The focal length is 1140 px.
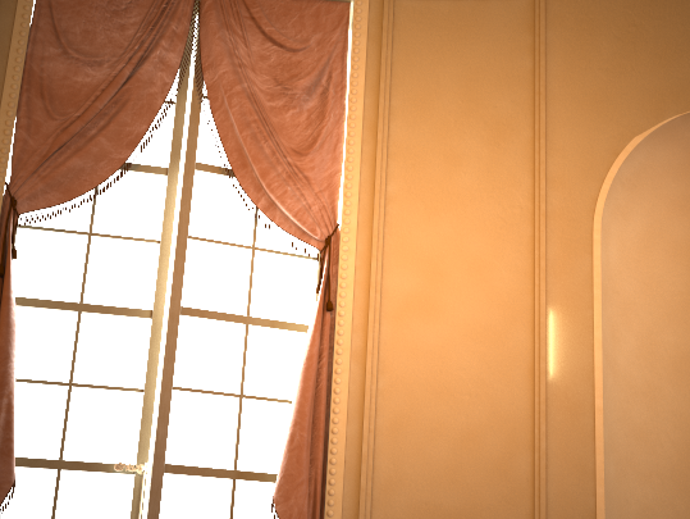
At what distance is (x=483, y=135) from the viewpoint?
15.4 ft

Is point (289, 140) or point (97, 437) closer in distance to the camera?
point (97, 437)

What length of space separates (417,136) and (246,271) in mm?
905

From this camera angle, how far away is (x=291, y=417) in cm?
432

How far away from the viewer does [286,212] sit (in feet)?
15.1

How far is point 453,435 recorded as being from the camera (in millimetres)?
4326

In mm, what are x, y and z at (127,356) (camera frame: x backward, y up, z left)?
(-4567, -386, 862)

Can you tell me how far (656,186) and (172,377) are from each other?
2.13 m

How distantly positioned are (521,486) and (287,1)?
2290mm

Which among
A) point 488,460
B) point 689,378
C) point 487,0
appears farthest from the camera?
point 487,0

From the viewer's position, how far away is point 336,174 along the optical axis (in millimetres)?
4714

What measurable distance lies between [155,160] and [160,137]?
107 millimetres

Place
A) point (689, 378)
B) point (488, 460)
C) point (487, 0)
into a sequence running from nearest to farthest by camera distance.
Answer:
point (488, 460), point (689, 378), point (487, 0)

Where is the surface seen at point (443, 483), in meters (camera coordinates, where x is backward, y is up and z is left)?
(-4.28, -0.85, -0.37)

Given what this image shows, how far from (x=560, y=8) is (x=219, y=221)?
67.1 inches

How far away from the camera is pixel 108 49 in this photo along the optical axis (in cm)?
470

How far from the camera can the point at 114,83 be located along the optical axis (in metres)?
4.58

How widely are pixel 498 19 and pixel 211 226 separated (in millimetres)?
1510

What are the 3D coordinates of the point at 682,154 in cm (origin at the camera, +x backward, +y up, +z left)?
(-466, 44, -141)

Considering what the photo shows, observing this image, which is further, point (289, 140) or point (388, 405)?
point (289, 140)

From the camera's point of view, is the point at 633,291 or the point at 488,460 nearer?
the point at 488,460

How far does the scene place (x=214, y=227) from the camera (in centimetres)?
471

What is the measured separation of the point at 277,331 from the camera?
4682mm
